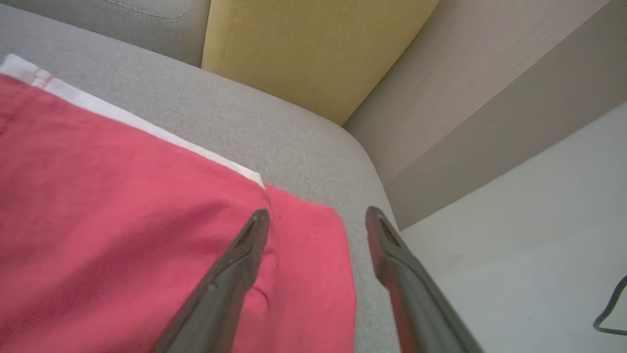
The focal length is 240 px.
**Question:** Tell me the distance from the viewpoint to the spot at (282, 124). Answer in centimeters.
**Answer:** 33.2

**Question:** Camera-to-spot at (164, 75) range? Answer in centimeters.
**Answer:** 26.6

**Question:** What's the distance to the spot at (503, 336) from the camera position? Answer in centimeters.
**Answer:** 46.0

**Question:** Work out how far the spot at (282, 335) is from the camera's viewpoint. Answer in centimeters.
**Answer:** 15.2

